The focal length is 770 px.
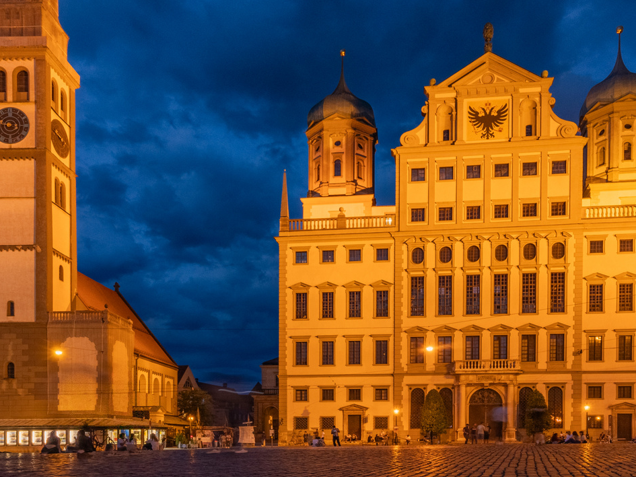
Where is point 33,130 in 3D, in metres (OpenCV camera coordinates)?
(-17.07, -6.53, 46.53)

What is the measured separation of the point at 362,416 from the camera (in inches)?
2020

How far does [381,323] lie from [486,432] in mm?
10192

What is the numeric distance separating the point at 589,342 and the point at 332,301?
17.0m

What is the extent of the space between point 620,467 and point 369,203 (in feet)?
147

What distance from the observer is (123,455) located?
954 inches

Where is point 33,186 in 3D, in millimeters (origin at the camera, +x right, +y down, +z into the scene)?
(-16902, -3115, 46349)

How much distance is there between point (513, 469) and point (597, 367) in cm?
3559

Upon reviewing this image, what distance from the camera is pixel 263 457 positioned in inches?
914

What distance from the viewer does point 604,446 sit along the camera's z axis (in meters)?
31.2

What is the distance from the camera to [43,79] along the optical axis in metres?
46.7

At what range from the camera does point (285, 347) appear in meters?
53.0

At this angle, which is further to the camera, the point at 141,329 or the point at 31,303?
the point at 141,329

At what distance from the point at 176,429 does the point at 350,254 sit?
1823 cm

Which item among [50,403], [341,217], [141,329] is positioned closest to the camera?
[50,403]

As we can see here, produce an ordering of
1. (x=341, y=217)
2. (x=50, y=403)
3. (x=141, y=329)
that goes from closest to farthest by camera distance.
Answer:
1. (x=50, y=403)
2. (x=341, y=217)
3. (x=141, y=329)

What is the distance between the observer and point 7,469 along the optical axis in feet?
54.0

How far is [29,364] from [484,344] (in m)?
27.7

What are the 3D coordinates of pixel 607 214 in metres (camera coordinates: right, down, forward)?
(19.13, -1.60, 50.23)

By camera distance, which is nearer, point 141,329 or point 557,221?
point 557,221

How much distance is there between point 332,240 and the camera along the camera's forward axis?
53.0m

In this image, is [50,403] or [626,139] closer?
[50,403]

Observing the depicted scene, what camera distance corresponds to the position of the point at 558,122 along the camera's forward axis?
50.8m
